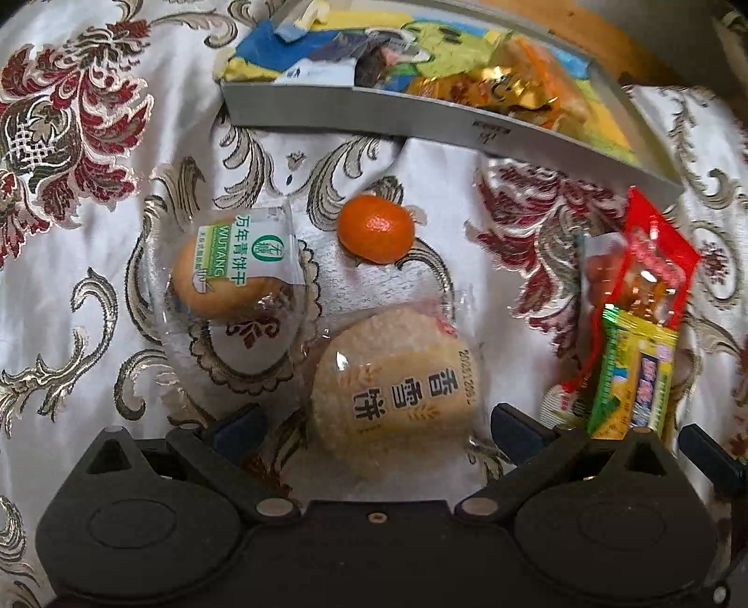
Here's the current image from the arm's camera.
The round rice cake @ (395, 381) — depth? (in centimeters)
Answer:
about 13.4cm
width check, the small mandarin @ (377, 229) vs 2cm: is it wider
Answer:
yes
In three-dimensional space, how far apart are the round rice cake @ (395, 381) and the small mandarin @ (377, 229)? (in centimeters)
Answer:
about 6.6cm
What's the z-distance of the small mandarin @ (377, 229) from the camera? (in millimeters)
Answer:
about 151mm
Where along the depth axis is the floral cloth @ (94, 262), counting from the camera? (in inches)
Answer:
about 5.1in
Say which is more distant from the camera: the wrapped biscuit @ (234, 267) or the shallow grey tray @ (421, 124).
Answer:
the shallow grey tray
